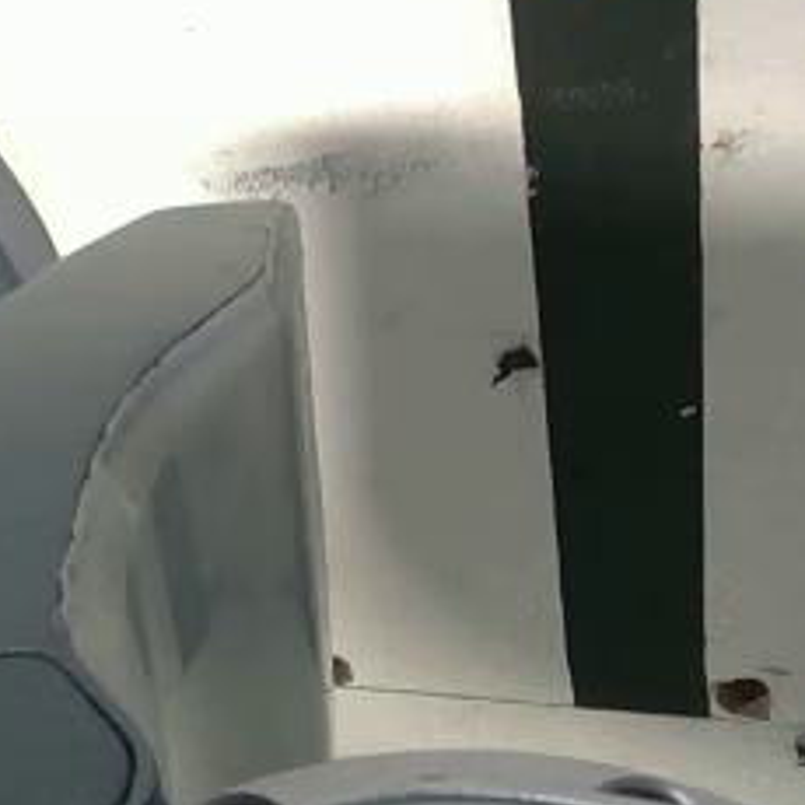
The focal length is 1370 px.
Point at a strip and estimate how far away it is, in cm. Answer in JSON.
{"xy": [600, 169], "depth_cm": 16.0}
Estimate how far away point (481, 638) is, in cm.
20.7
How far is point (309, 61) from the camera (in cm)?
16.2
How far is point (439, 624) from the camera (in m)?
0.208
